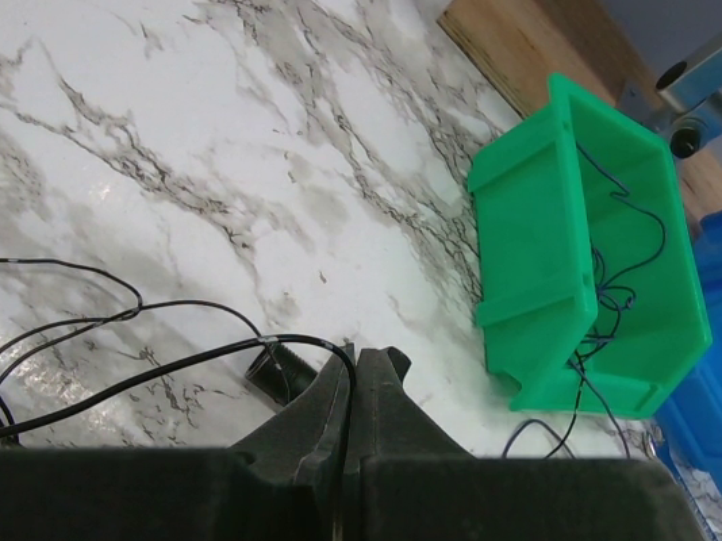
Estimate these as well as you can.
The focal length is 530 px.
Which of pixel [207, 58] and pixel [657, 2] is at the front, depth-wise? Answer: pixel [207, 58]
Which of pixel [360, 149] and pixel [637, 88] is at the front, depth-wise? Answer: pixel [360, 149]
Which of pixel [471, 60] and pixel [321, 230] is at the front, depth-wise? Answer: pixel [321, 230]
